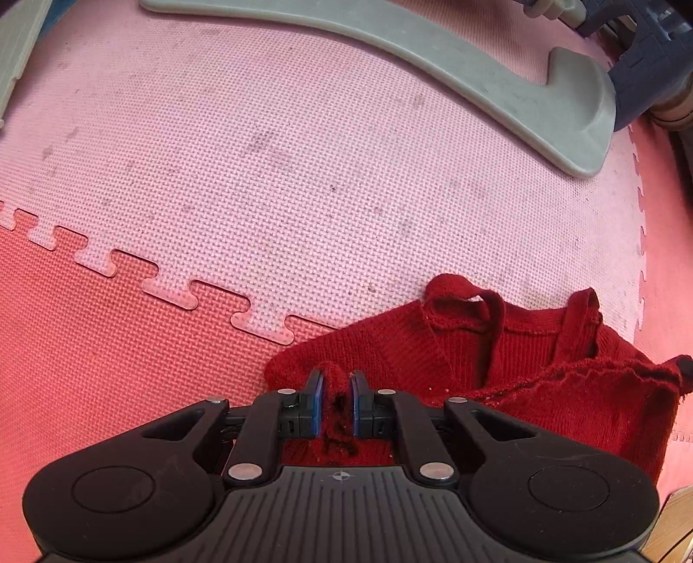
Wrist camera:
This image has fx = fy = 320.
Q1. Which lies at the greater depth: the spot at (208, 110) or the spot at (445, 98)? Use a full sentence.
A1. In terms of distance to the camera, between the spot at (208, 110) and the spot at (445, 98) the larger belongs to the spot at (445, 98).

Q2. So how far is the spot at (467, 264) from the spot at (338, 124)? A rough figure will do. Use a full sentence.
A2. Measured point to point, the spot at (467, 264) and the spot at (338, 124) are 162 mm apart.

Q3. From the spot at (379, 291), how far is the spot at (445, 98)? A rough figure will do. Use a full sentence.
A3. The distance from the spot at (379, 291) to the spot at (445, 98) is 211 mm.

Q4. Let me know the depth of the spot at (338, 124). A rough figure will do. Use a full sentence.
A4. The scene depth at the spot at (338, 124) is 249 mm.

